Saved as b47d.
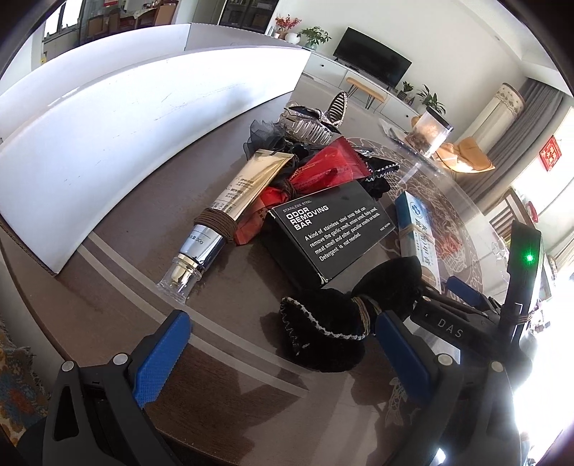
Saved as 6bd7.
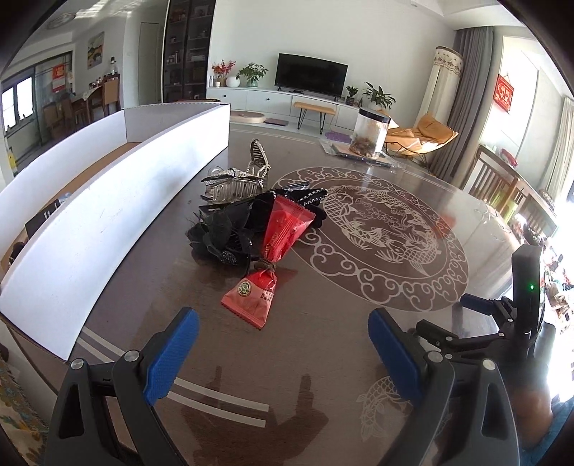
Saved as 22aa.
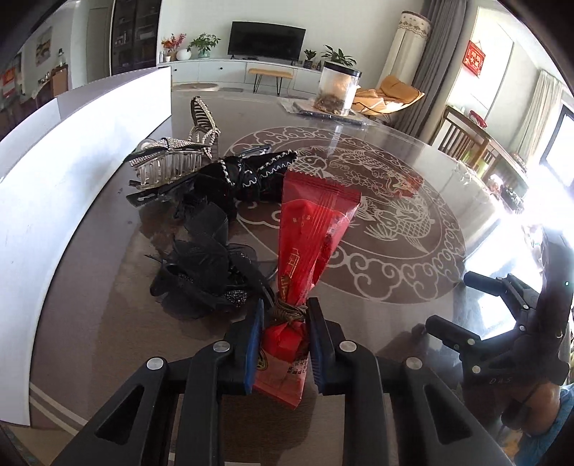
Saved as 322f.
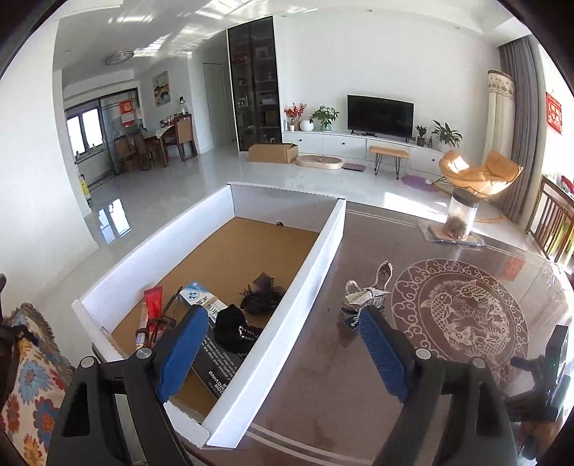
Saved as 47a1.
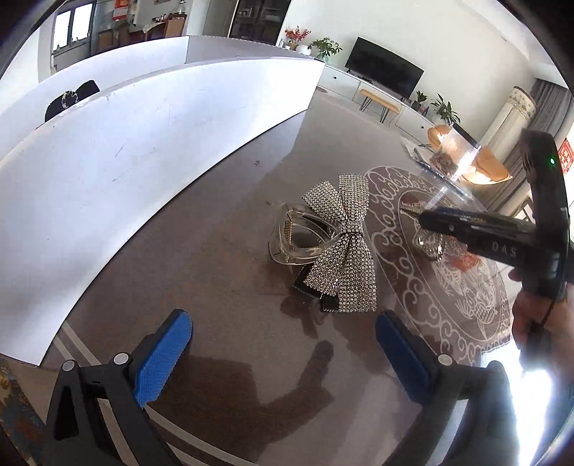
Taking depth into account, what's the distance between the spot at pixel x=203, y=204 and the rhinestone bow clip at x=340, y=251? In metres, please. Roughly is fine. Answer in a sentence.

The rhinestone bow clip at x=340, y=251 lies at a distance from the spot at pixel x=203, y=204 of about 0.11 meters.

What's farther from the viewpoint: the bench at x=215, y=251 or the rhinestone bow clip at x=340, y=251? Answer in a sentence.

Looking at the bench at x=215, y=251 and the rhinestone bow clip at x=340, y=251, the one further back is the bench.

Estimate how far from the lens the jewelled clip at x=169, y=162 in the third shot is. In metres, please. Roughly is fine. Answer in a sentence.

The distance between the lens and the jewelled clip at x=169, y=162 in the third shot is 0.16 meters.

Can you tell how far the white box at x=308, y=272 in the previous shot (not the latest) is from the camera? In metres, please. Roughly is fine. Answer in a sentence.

Along the camera's viewing axis, the white box at x=308, y=272 in the previous shot (not the latest) is 0.29 meters out.

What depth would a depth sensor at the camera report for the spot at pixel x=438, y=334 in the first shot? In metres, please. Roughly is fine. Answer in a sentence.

Along the camera's viewing axis, the spot at pixel x=438, y=334 in the first shot is 0.12 meters out.

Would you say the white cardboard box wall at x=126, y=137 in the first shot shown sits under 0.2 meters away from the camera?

Yes.

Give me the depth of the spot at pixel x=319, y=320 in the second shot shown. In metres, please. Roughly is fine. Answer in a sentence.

The z-distance from the camera to the spot at pixel x=319, y=320 in the second shot shown is 0.19 meters.

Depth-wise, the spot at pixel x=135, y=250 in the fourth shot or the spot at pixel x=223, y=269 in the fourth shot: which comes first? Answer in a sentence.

The spot at pixel x=135, y=250 in the fourth shot and the spot at pixel x=223, y=269 in the fourth shot differ in depth, and the closer of them is the spot at pixel x=135, y=250 in the fourth shot.

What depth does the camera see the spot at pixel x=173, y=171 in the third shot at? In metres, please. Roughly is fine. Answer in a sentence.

The depth of the spot at pixel x=173, y=171 in the third shot is 0.17 meters.

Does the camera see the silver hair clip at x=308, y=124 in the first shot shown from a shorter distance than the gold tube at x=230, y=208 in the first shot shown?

No.

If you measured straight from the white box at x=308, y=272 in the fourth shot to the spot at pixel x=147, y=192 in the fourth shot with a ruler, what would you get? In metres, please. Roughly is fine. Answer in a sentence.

The Euclidean distance from the white box at x=308, y=272 in the fourth shot to the spot at pixel x=147, y=192 in the fourth shot measures 3.17 meters.

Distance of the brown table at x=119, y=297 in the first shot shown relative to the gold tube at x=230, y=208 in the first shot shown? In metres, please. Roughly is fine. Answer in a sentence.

The gold tube at x=230, y=208 in the first shot shown and the brown table at x=119, y=297 in the first shot shown sit about 0.09 meters from each other.

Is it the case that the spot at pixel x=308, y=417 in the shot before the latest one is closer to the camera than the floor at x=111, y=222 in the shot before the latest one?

Yes.

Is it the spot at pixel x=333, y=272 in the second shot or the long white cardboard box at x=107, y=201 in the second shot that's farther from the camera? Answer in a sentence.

Comparing the spot at pixel x=333, y=272 in the second shot with the long white cardboard box at x=107, y=201 in the second shot, the object at greater depth is the spot at pixel x=333, y=272 in the second shot.

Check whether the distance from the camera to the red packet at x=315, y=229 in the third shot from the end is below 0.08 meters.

No.

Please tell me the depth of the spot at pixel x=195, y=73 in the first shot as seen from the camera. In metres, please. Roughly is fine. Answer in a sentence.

The spot at pixel x=195, y=73 in the first shot lies at roughly 0.12 meters from the camera.

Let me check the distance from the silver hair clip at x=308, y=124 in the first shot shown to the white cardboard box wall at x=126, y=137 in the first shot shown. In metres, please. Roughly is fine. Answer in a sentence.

Taking depth into account, the silver hair clip at x=308, y=124 in the first shot shown and the white cardboard box wall at x=126, y=137 in the first shot shown are 0.18 meters apart.

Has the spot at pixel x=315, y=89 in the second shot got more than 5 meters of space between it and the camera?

No.

